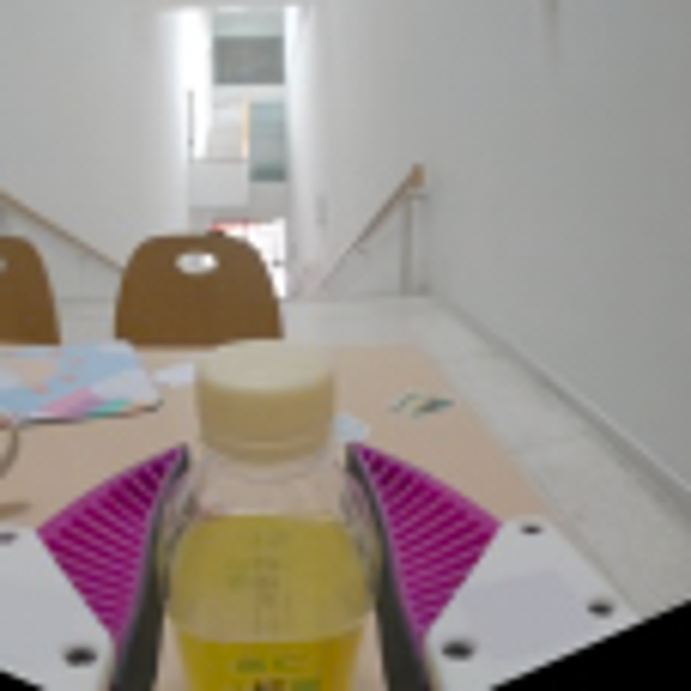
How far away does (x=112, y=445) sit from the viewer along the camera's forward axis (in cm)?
39.2

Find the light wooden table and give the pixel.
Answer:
(451, 427)

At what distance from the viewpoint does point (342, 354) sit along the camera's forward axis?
2.054 feet

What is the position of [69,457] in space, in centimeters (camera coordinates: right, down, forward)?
(-20.8, 9.5, 36.7)

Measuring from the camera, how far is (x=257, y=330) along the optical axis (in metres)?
1.159

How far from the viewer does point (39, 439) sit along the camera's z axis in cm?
38.5

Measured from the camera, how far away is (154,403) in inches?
18.41

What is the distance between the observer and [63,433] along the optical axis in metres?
0.399

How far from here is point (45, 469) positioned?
1.126 feet

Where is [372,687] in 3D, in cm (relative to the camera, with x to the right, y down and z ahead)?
(1.9, 15.5, 19.9)

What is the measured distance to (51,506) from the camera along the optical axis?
304mm

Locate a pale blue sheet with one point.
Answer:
(57, 378)
